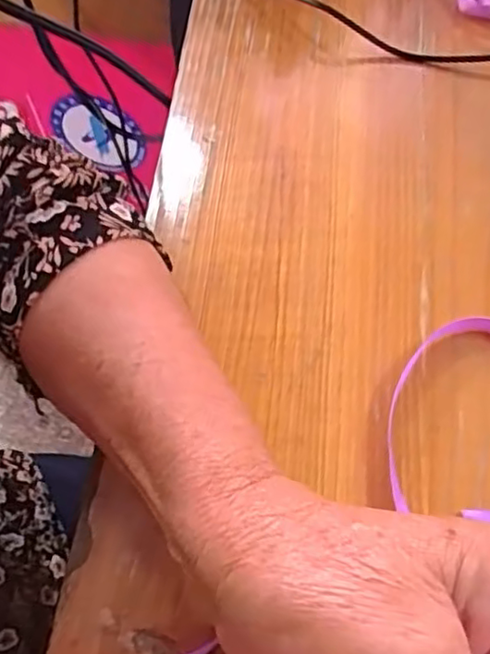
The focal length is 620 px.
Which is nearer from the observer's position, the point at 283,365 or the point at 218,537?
the point at 218,537

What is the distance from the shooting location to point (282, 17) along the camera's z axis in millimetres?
411

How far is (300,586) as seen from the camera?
0.136 metres

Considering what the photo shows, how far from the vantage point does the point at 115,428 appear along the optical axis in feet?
0.696

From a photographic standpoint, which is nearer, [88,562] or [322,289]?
[88,562]

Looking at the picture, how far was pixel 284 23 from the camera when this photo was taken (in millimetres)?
410

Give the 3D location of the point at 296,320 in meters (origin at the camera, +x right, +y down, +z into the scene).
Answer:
(0.025, -0.002, 0.292)

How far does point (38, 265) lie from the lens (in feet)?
0.811

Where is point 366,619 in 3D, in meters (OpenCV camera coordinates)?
(0.026, 0.063, 0.125)

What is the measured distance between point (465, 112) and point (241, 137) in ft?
0.433

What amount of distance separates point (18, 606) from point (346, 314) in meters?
0.228

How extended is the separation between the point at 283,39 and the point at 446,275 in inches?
7.79

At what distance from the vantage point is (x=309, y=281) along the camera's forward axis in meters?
0.304

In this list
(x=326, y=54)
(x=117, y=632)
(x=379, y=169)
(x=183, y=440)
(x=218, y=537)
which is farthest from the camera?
(x=326, y=54)

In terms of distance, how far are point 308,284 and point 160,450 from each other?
0.139 m

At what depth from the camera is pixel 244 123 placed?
0.370 m

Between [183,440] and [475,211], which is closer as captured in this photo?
[183,440]

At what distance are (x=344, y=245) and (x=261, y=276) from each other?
45mm

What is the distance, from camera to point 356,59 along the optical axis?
39.5 cm

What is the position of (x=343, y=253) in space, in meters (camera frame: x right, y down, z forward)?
(0.050, -0.035, 0.311)

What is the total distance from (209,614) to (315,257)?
6.78 inches

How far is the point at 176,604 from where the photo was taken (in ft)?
0.761

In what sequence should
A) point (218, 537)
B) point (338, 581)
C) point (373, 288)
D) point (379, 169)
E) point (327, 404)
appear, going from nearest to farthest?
point (338, 581) < point (218, 537) < point (327, 404) < point (373, 288) < point (379, 169)
